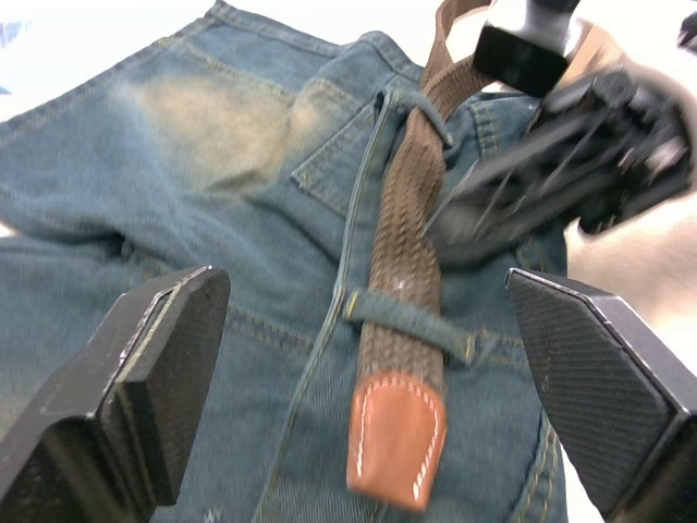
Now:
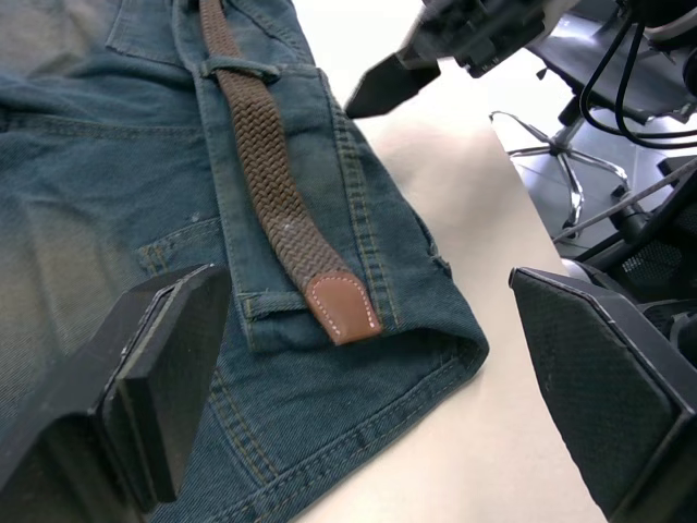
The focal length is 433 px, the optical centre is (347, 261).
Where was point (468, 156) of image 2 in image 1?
out of view
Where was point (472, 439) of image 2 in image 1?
out of view
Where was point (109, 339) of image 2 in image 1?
on the gripper
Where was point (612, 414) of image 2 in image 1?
on the gripper
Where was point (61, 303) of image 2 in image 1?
hidden
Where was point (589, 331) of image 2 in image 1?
on the gripper
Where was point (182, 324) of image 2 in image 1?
on the gripper
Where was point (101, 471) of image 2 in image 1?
on the gripper
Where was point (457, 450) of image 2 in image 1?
out of view
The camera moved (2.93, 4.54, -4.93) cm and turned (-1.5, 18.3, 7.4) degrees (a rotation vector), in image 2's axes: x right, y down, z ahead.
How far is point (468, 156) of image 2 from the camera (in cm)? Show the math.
In image 1: out of view, so can't triangulate
Estimated depth ~ 36.0 cm
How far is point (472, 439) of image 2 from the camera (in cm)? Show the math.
In image 1: out of view, so can't triangulate
Estimated depth ~ 21.5 cm
